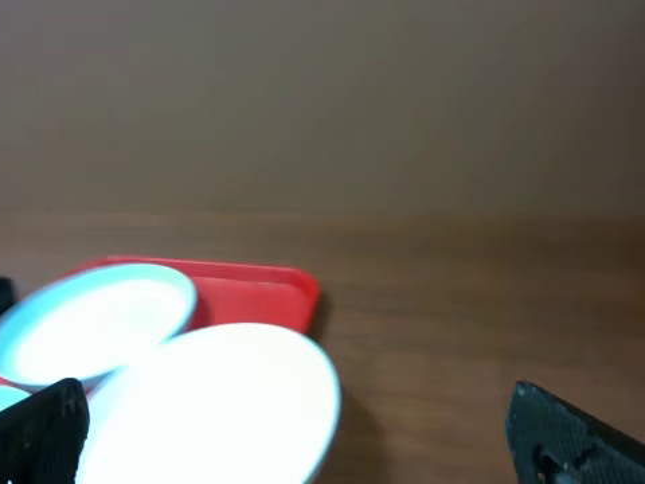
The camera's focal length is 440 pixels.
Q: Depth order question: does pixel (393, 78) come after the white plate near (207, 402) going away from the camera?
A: yes
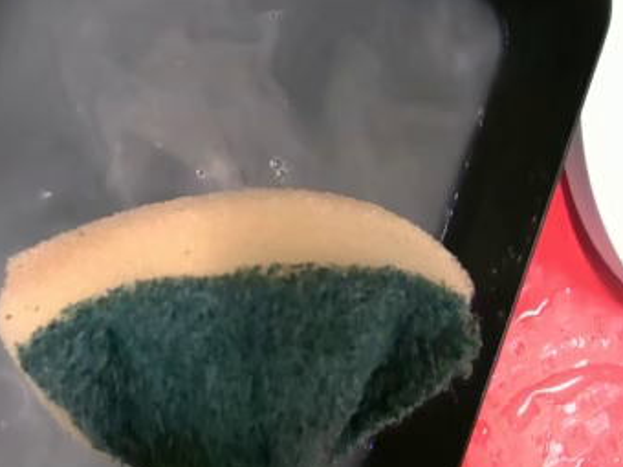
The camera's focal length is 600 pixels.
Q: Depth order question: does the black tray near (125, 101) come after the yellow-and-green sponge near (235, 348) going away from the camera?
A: yes
